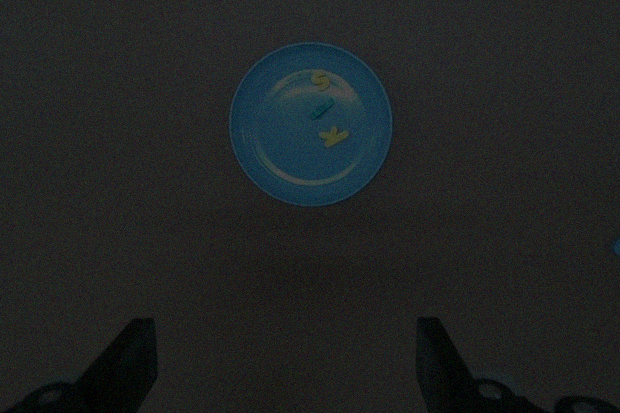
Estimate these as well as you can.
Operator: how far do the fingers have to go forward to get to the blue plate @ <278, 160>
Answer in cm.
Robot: 39.5
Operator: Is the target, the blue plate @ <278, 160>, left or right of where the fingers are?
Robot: left
